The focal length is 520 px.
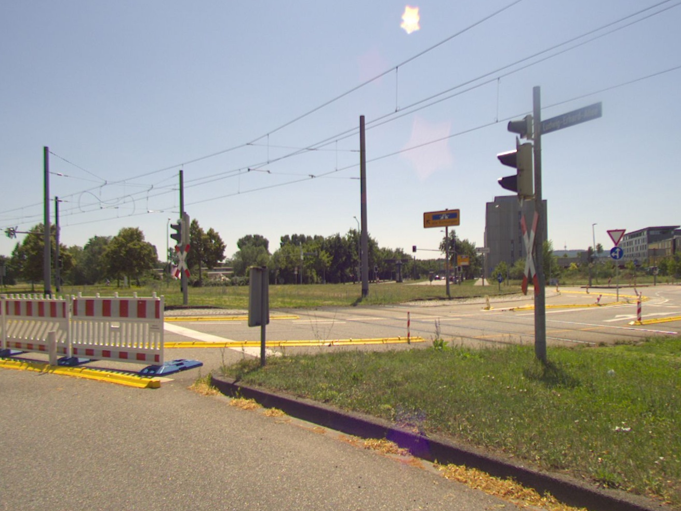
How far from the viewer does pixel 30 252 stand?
74.3 m

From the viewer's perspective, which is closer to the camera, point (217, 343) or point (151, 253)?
point (217, 343)

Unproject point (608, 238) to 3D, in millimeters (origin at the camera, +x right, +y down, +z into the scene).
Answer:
(12101, -725, 23041)

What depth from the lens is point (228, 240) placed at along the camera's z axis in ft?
260

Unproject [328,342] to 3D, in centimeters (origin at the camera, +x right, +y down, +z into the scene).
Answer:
(-24, 166, 1010)

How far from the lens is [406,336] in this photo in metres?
11.2

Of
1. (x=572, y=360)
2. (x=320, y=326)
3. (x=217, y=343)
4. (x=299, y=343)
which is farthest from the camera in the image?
(x=320, y=326)

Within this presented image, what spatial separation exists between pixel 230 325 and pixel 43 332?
4.43 metres

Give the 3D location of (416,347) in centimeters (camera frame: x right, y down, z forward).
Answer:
(142, 166, 954)

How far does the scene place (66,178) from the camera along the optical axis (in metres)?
31.1

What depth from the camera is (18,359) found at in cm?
887

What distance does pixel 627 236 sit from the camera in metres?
22.5

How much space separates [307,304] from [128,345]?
1151 centimetres

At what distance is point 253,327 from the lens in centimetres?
1296

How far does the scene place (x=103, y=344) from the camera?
32.4 ft

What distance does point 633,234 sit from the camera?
22703 millimetres

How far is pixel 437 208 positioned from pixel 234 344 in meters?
17.0

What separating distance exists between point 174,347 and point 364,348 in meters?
3.48

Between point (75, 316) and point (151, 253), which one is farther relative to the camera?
point (151, 253)

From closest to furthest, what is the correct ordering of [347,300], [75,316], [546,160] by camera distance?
[546,160], [75,316], [347,300]

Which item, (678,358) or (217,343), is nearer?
(678,358)

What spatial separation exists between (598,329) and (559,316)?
11.5 feet

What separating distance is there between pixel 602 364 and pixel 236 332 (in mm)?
7640
